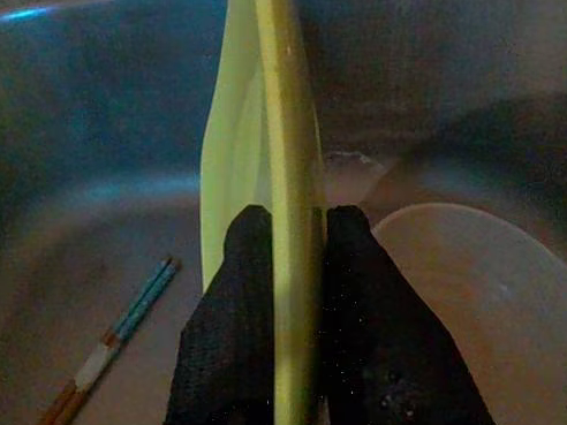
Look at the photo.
Query: Compute the depth of the spot at pixel <113, 328> in camera coordinates. Round it. Spell it out.
Result: Thirty-two centimetres.
Query: Compute the depth of the white plate at <498, 317> in camera coordinates. Round it. Spell it out.
Result: Thirty centimetres.
Query: Compute the depth of the spot at pixel <133, 300> in camera coordinates. Round it. Spell it out.
Result: Thirty-three centimetres.
